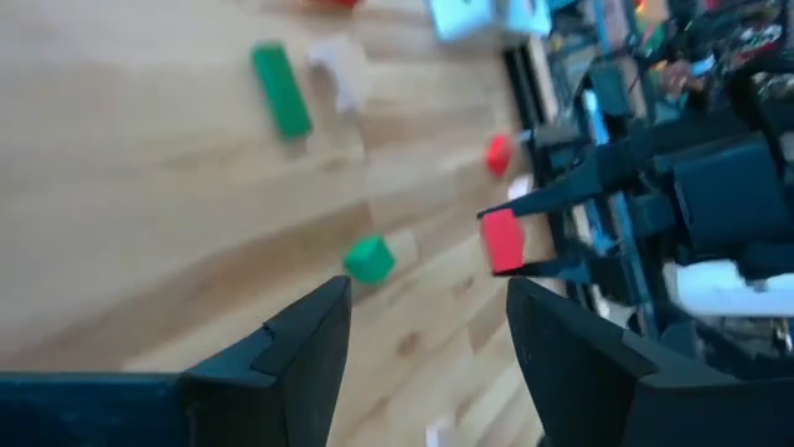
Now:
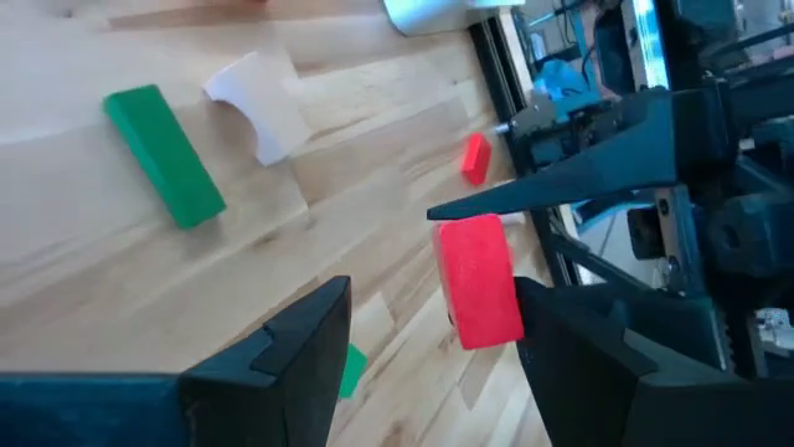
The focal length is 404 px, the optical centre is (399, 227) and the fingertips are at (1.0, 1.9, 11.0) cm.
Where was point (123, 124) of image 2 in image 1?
[261, 64]
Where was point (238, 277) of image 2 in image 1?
[313, 182]
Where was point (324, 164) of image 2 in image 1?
[379, 125]
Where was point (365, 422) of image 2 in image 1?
[388, 322]
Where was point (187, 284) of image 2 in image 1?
[282, 175]
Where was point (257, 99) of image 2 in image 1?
[342, 64]
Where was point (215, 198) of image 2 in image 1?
[307, 121]
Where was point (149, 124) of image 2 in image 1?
[277, 65]
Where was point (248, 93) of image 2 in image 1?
[337, 59]
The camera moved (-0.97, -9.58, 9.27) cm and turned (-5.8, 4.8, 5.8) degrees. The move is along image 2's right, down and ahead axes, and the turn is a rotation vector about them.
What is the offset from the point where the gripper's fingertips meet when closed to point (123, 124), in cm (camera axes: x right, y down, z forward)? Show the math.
In image 1: (261, 64)
Lens distortion: small
With the camera's turn undone = (261, 64) rotated by (5.8, -4.8, -5.8) degrees = (195, 25)
Disparity in y = 25 - 124 = -99 px
Pixels from centre = 25 - 227 = -202 px
Depth = (focal length * move down - pixels from centre * move ahead) / disparity = (404 * (-9.58) - (-202) * 9.27) / (-99) = (-3870.32 - (-1872.54)) / (-99) = -1997.78 / (-99) = 20.2 cm
Right of the camera ≈ -14.0 cm
Down from the camera ≈ -5.2 cm
Offset = (right, down, depth) - fingertips = (-14.0, -5.2, 20.2) - (1.0, 1.9, 11.0) = (-15.0, -7.1, 9.2) cm
Would the fingertips close on that exact spot? no
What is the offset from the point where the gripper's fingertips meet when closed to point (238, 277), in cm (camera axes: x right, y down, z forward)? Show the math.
In image 1: (313, 182)
Lens distortion: small
With the camera's turn undone = (313, 182) rotated by (5.8, -4.8, -5.8) degrees = (269, 150)
Disparity in y = 150 - 277 = -127 px
Pixels from centre = 150 - 227 = -77 px
Depth = (focal length * move down - pixels from centre * move ahead) / disparity = (404 * (-9.58) - (-77) * 9.27) / (-127) = (-3870.32 - (-713.79)) / (-127) = -3156.53 / (-127) = 24.9 cm
Right of the camera = (x - centre x) * depth / focal length = (238 - 399) * 24.9 / 404 = -9.9 cm
Down from the camera = (y - centre y) * depth / focal length = (277 - 227) * 24.9 / 404 = 3.1 cm
Offset = (right, down, depth) - fingertips = (-9.9, 3.1, 24.9) - (1.0, 1.9, 11.0) = (-10.9, 1.2, 13.9) cm
Would the fingertips close on that exact spot? no
